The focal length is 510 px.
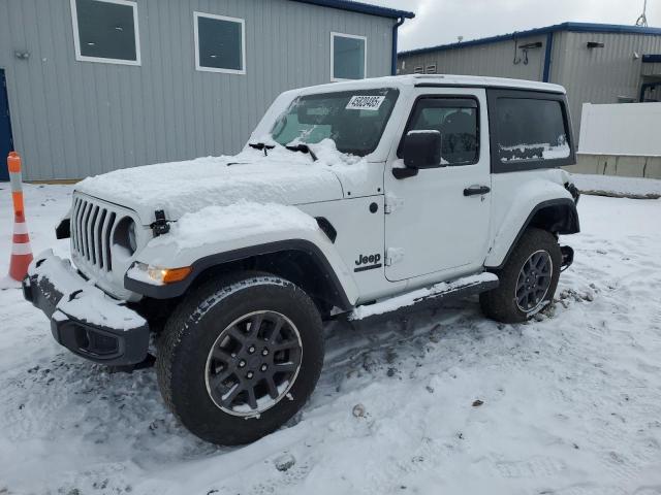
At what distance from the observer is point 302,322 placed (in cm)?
272

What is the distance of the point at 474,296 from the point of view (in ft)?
16.0

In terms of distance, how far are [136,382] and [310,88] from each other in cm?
253

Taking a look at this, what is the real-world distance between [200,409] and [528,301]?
116 inches

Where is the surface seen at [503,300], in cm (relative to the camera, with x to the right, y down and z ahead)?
(138, 42, 406)

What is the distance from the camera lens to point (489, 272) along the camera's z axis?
3.92m

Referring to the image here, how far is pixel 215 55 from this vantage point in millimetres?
10711

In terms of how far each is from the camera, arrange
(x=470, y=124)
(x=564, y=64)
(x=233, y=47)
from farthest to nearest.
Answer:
(x=564, y=64) > (x=233, y=47) > (x=470, y=124)

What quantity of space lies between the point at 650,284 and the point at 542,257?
5.31 ft

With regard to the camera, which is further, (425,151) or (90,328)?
(425,151)

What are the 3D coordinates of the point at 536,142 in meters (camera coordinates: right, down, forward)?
(1.66, -0.84, 4.09)

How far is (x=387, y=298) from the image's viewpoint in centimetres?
334

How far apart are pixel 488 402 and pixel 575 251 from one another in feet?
13.0

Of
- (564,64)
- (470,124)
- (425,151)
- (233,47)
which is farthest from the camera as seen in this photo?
(564,64)

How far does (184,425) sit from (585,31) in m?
17.7

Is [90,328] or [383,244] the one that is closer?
[90,328]

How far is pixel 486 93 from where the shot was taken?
370 centimetres

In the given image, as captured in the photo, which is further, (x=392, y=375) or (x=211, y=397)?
(x=392, y=375)

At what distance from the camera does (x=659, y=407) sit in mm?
2967

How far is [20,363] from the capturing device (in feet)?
11.2

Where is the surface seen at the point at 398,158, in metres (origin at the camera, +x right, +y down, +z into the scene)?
(0.42, -0.55, 3.15)

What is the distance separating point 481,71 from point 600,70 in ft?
13.0

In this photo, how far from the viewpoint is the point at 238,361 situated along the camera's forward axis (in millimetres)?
2572
